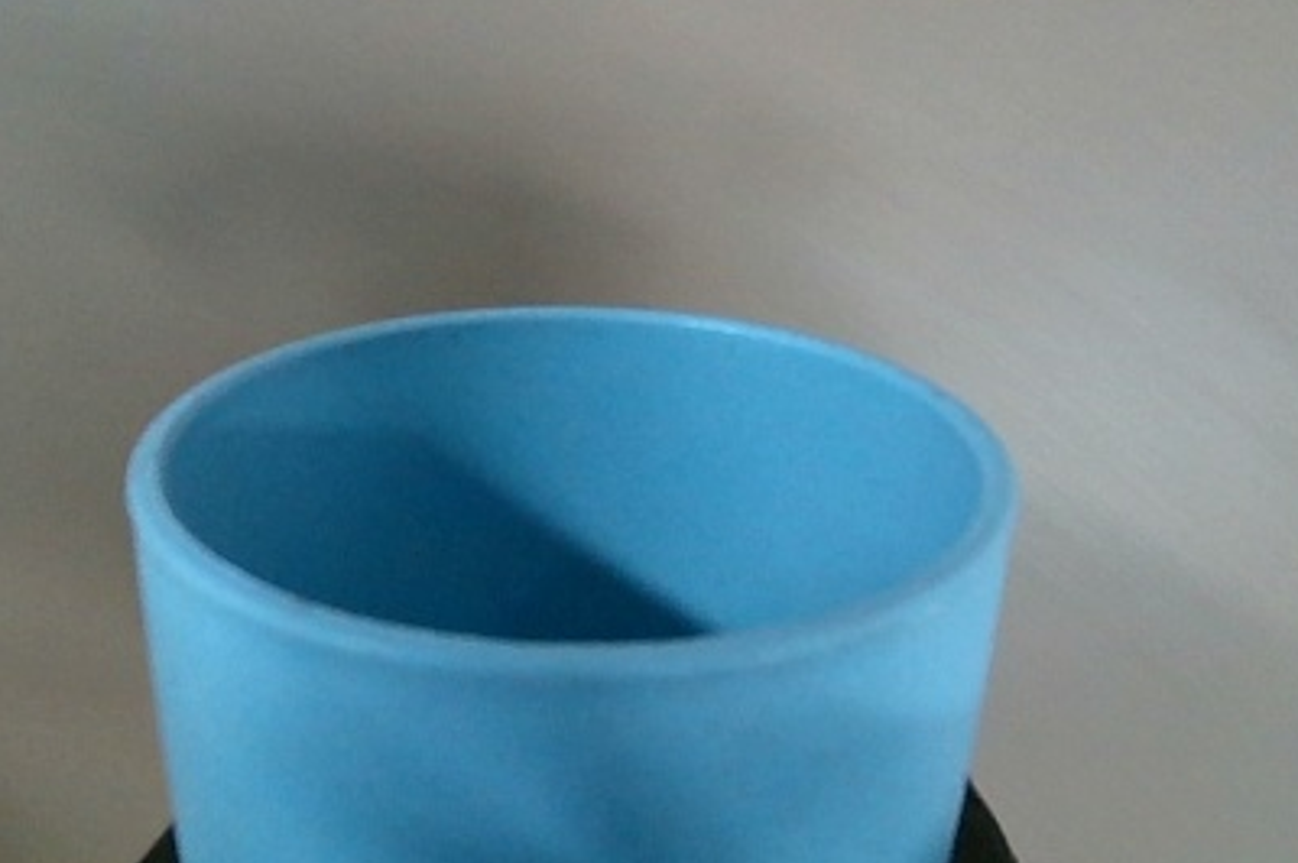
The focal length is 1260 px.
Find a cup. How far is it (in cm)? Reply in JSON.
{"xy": [572, 624], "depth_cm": 15.6}
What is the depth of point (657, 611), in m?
0.15
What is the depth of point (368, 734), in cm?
8.6
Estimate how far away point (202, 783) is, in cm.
9.7
